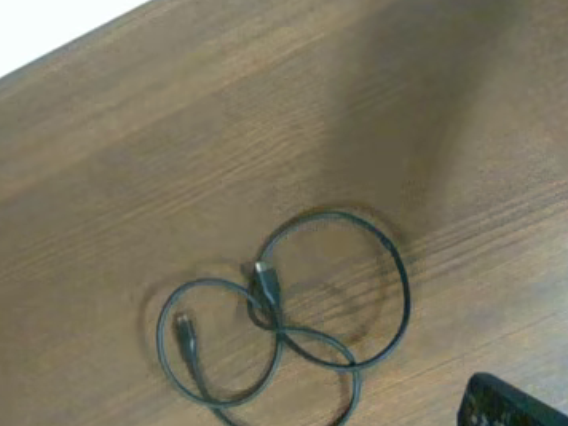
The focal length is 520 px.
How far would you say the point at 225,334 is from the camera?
487 millimetres

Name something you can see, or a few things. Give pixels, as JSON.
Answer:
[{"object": "thin black cable", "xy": [286, 326]}]

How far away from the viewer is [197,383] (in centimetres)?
47.6

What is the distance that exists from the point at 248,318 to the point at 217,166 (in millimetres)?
158

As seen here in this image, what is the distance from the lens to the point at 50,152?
1.806ft

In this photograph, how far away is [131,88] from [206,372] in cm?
31.7

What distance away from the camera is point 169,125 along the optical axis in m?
0.550

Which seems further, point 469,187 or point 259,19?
point 259,19

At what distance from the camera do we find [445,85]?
54.1 cm

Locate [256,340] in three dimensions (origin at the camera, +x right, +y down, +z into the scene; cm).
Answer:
(-2.8, 11.9, 48.4)

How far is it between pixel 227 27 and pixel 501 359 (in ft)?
1.415

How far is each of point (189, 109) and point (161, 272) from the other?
0.585 feet

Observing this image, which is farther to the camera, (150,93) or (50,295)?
(150,93)

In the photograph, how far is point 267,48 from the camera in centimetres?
56.7

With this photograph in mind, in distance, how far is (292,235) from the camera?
20.05 inches

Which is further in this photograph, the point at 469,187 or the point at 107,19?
the point at 107,19

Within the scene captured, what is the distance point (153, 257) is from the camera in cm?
51.2

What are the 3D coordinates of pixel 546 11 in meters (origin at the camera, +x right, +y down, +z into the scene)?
(0.263, -0.204, 0.556)
